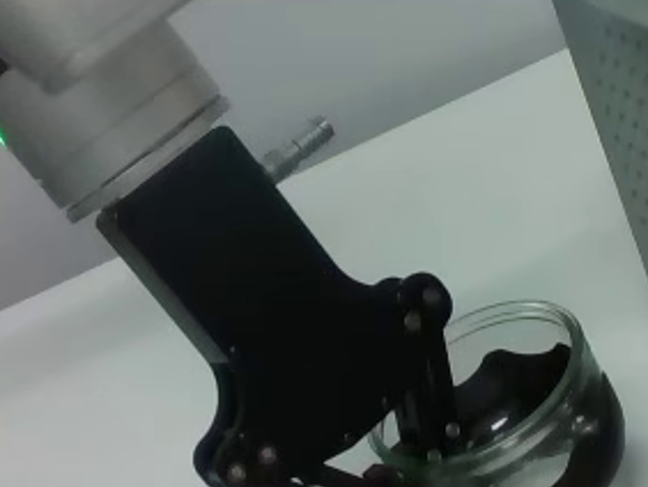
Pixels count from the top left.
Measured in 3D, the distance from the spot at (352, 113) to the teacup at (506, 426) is 17 in.
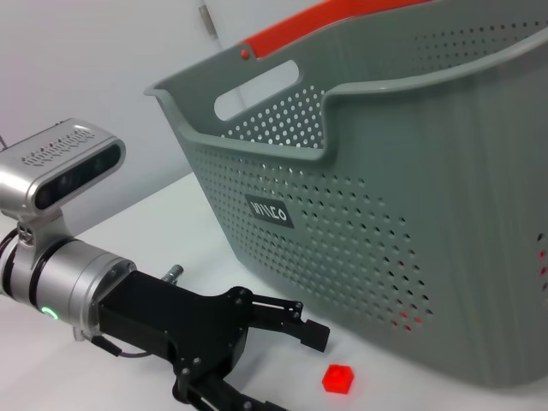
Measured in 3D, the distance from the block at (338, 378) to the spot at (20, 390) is 12 in.
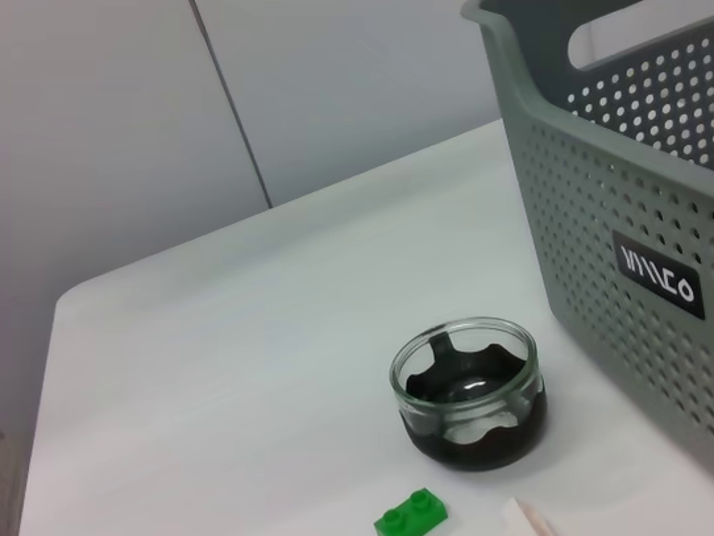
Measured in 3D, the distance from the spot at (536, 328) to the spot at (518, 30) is 7 in.
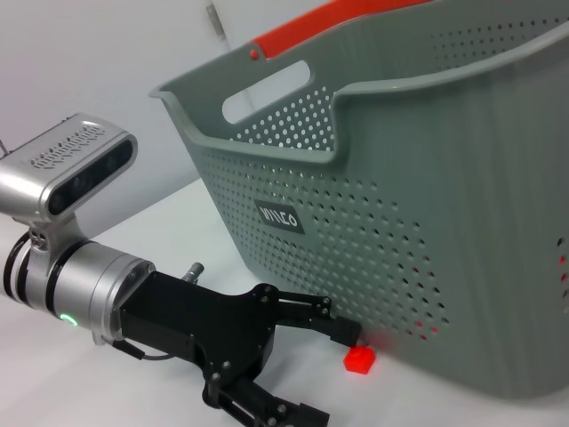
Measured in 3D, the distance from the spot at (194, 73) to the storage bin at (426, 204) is 12 in.
